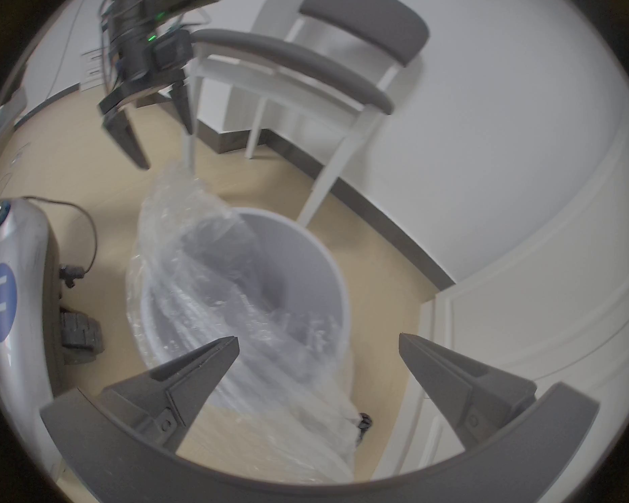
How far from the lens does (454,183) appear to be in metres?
0.52

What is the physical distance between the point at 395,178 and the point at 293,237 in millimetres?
596

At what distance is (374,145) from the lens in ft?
1.98

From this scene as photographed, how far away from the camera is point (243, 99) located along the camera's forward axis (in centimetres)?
50.1

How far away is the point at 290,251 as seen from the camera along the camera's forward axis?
10.17 inches

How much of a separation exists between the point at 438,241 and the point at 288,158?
797 mm

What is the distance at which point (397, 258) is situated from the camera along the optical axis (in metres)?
0.77

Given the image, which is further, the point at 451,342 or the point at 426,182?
the point at 426,182

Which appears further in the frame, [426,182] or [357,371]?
[426,182]

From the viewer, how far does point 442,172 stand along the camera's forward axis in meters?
0.53

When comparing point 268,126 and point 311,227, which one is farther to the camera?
point 268,126

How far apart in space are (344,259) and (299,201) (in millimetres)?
292

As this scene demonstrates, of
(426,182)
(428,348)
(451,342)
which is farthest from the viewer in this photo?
(426,182)

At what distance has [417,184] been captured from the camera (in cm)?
60.5

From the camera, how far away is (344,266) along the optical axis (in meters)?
0.59

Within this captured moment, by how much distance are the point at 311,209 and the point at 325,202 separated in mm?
406

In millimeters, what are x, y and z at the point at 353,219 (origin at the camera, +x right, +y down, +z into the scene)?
(181, -149, 782)

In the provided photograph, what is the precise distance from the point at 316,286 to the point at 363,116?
0.27 meters

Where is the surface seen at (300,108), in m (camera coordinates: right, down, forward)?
(-0.024, -0.238, 0.239)

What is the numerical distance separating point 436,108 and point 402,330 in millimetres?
792

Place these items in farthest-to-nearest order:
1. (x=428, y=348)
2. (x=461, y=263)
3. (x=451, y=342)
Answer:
(x=461, y=263) > (x=451, y=342) > (x=428, y=348)

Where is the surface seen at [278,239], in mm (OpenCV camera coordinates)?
(-53, -18, 253)

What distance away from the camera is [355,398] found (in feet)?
1.16
